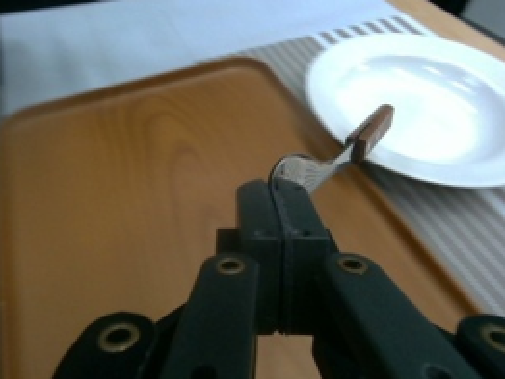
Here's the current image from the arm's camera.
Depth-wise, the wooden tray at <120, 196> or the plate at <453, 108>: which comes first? wooden tray
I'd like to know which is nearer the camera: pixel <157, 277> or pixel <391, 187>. pixel <157, 277>
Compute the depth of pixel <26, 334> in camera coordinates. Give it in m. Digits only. 0.206
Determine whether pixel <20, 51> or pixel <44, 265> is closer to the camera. pixel <44, 265>
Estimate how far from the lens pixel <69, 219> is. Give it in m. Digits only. 0.256
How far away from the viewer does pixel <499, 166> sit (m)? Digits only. 0.287
